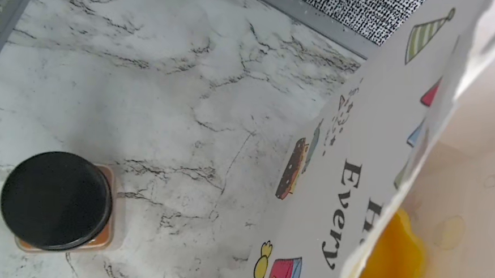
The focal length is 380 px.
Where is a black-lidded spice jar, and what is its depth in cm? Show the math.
Location: (55, 199)
Edges: (56, 151), (58, 251)
Size in the image = √((58 - 56)² + (251 - 151)²) = 100 px
Real size ≈ 4.3 cm
Distance = focal length · real size / size in the image = 380 · 4.3 / 100 = 16.3 cm
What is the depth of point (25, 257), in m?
0.250
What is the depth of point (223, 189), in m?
0.306
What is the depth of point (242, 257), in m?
0.302
